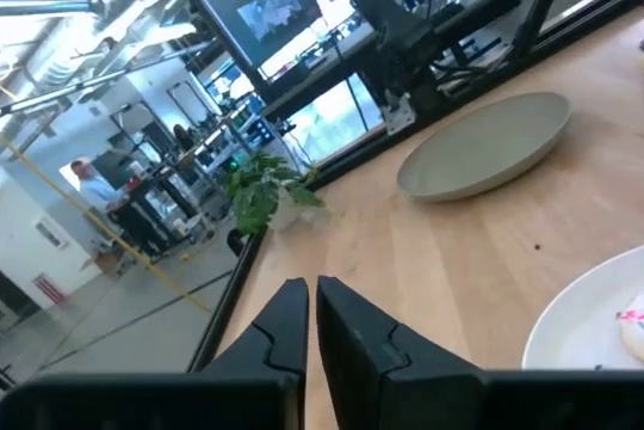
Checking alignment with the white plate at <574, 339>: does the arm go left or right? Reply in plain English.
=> Horizontally, the white plate at <574, 339> is offset from the gripper to the right.
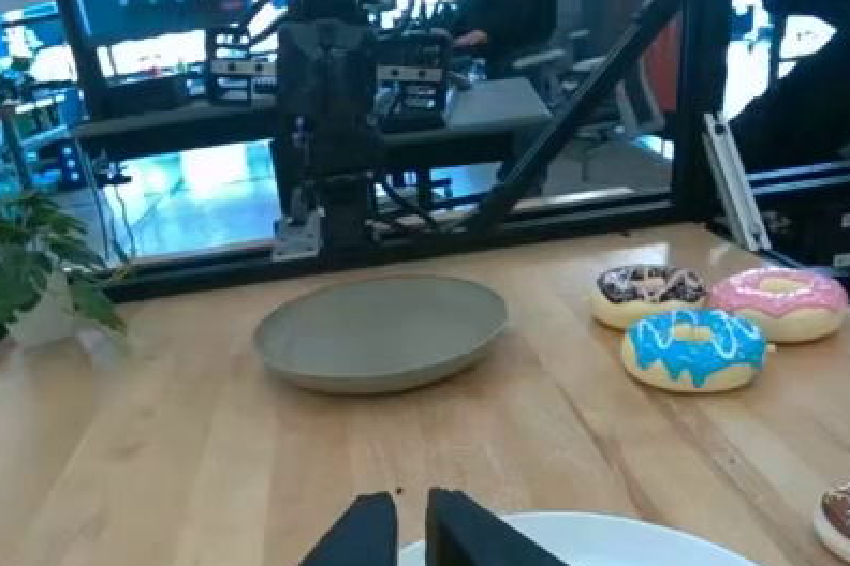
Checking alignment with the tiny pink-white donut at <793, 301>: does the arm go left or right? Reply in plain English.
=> Horizontally, the tiny pink-white donut at <793, 301> is offset from the gripper to the right.
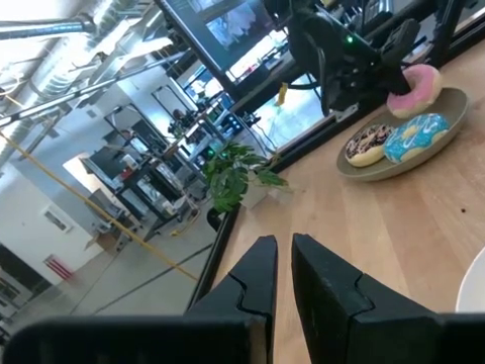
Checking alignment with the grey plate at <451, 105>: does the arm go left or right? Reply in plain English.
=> Horizontally, the grey plate at <451, 105> is offset from the gripper to the right.
